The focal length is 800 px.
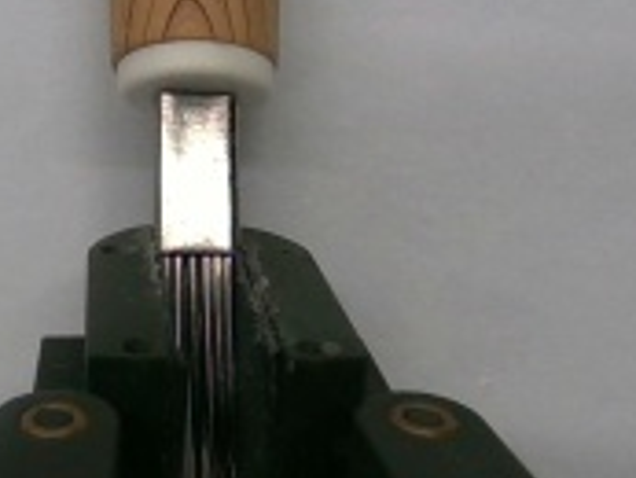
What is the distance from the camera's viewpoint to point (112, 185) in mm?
113

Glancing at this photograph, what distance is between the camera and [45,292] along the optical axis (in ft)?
0.36

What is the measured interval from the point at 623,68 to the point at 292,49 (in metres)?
0.05

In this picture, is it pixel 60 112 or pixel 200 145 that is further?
pixel 60 112

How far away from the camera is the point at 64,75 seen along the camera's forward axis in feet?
0.38

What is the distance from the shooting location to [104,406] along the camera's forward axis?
7.1cm

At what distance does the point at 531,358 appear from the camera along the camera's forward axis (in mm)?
116

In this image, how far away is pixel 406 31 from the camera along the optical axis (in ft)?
0.40

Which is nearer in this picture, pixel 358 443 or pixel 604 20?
pixel 358 443

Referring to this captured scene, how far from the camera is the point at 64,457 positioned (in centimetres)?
6.3

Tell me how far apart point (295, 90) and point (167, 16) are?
0.078 feet

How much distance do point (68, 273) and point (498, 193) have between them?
6.1 centimetres

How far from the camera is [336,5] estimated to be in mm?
121

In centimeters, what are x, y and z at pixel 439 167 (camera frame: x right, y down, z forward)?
(1.6, -1.0, 11.9)

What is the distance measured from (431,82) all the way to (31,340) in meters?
0.07

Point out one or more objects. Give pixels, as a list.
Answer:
- wires (207, 384)

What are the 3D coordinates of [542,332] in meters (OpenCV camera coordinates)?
(0.029, 0.013, 0.116)
